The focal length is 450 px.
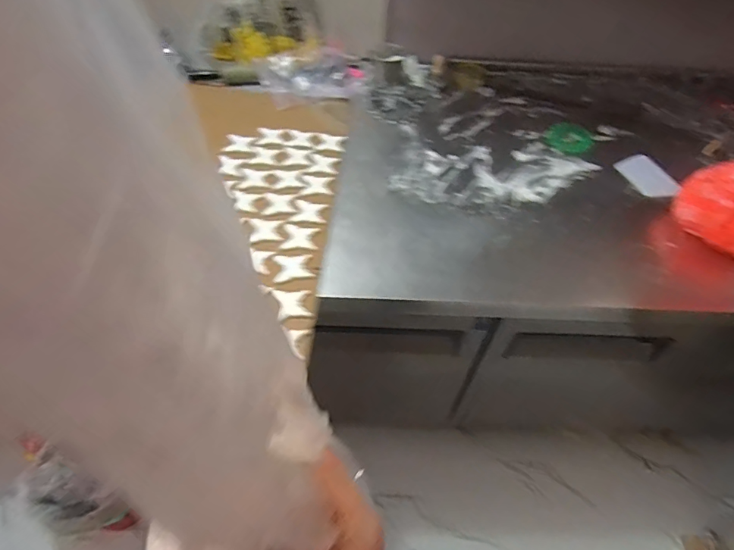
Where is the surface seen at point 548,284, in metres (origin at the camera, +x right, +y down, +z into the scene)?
(0.328, 0.017, 0.809)

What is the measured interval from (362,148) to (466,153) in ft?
0.790

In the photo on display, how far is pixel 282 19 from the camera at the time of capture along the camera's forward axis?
1186mm

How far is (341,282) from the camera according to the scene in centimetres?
80.0

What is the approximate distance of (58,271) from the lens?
0.180 m

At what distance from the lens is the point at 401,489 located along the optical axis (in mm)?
1357

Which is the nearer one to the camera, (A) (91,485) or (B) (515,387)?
(A) (91,485)

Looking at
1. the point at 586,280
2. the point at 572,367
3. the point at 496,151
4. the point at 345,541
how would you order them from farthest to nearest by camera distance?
the point at 572,367
the point at 496,151
the point at 586,280
the point at 345,541

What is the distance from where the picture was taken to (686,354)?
1.252m

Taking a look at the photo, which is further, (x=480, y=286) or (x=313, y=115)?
(x=313, y=115)

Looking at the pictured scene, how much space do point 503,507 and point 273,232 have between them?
1.084 meters

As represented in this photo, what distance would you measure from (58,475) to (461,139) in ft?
4.073

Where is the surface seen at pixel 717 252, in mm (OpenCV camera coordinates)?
(694, -44, 876)

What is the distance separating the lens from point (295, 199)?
2.957ft

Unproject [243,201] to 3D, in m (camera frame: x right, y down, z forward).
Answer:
(-0.238, -0.143, 0.887)

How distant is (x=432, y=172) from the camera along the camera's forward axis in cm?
98.2

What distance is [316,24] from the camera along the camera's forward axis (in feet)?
3.983

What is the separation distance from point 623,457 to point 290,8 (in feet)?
5.321

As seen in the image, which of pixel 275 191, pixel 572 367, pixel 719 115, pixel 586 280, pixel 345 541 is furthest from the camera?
pixel 572 367

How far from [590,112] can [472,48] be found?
0.376 meters

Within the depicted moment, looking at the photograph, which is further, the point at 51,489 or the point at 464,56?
the point at 464,56

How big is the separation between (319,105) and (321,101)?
26mm

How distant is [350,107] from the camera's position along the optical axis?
1145 millimetres
